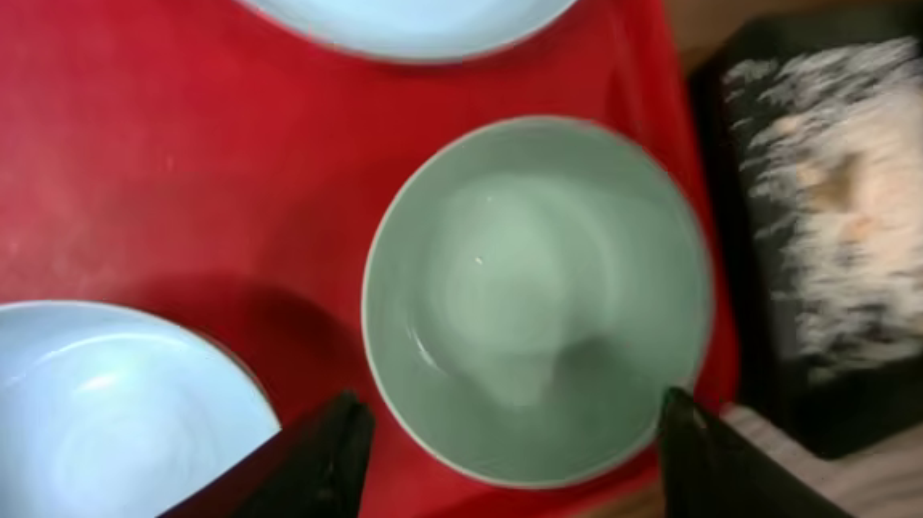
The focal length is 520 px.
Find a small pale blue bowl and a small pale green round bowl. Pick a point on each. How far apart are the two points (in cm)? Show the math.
Small pale blue bowl: at (111, 420), depth: about 16.9 cm
Small pale green round bowl: at (538, 302), depth: about 20.8 cm
Difference in the image plane: about 14.6 cm
Depth difference = 20.8 - 16.9 = 3.9 cm
Distance = sqrt(difference in the image plane^2 + depth difference^2) = sqrt(14.6^2 + 3.9^2) = 15.1 cm
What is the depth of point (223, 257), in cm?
18.3
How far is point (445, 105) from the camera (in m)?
0.21
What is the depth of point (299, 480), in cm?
6.8
